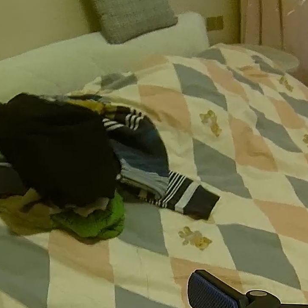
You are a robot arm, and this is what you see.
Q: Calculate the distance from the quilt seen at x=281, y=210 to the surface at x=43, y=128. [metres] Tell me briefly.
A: approx 0.530 meters
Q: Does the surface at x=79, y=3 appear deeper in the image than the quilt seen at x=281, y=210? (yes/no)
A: yes
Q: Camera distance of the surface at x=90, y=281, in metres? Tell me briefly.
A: 0.509 meters, roughly.
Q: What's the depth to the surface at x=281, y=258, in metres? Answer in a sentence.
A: The depth is 0.566 meters.
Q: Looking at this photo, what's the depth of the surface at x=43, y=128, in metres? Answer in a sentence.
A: I'd say 0.593 meters.
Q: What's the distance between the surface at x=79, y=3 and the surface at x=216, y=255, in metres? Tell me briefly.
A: Estimated: 1.049 meters.
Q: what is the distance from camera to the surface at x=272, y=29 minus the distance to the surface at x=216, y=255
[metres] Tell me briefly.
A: 1.160 meters, approximately.
